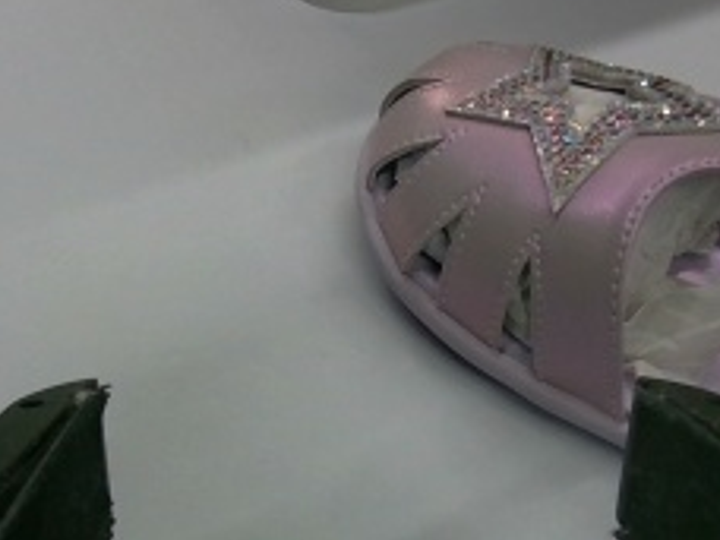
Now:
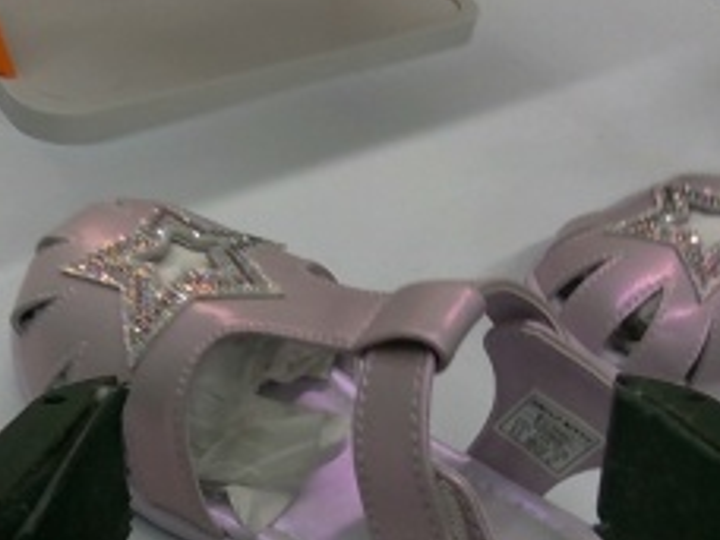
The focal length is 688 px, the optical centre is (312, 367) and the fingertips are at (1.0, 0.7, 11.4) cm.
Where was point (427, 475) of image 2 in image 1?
out of view
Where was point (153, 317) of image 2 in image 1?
[577, 157]
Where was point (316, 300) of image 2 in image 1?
out of view
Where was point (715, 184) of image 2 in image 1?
out of view
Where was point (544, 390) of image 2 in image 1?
out of view
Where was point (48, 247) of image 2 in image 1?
[410, 93]
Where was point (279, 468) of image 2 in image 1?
[696, 345]
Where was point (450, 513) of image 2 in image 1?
out of view
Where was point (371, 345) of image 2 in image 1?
out of view
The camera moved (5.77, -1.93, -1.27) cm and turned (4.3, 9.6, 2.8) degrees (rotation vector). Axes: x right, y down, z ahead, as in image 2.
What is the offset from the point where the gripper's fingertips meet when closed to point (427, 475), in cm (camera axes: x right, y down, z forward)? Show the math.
In image 1: out of view, so can't triangulate
Depth by eye ≈ 10.8 cm
Right of the camera = (x − centre x) × depth / focal length = (427 − 312) × 10.8 / 688 = 1.8 cm
Down from the camera = (y − centre y) × depth / focal length = (475 − 367) × 10.8 / 688 = 1.7 cm
Offset = (right, down, depth) − fingertips = (1.8, 1.7, 10.8) − (1.0, 0.7, 11.4) = (0.8, 1.0, -0.6) cm
Between the fingers? yes
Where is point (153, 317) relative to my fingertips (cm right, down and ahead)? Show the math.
In image 1: (577, 157)
Lens distortion: small
With the camera's turn undone = (577, 157) rotated by (-4.3, -9.6, -2.8) degrees = (439, 212)
Shift in x = 439 − 153 = 286 px
Pixels from centre = 439 − 312 = 127 px
Depth = (focal length × move right − pixels from centre × move ahead) / shift = (688 × 5.77 − 127 × (-1.27)) / 286 = (3969.76 − (-161.29)) / 286 = 4131.05 / 286 = 14.4 cm
Right of the camera = (x − centre x) × depth / focal length = (153 − 312) × 14.4 / 688 = -3.3 cm
Down from the camera = (y − centre y) × depth / focal length = (317 − 367) × 14.4 / 688 = -1.0 cm
Offset = (right, down, depth) − fingertips = (-3.3, -1.0, 14.4) − (1.0, 0.7, 11.4) = (-4.3, -1.7, 3.0) cm
Between the fingers? no
